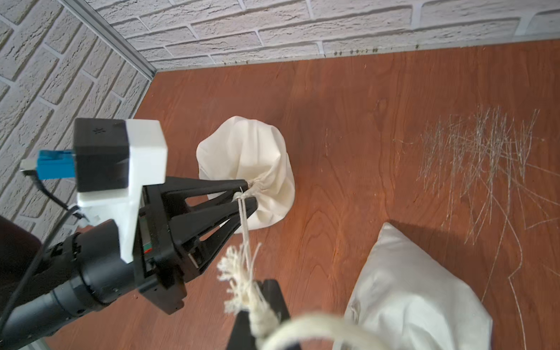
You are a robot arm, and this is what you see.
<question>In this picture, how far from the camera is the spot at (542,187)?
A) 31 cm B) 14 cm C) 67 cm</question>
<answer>A)</answer>
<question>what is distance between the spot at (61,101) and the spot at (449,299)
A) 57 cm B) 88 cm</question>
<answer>B)</answer>
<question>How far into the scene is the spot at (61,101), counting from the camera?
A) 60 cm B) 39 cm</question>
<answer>A)</answer>
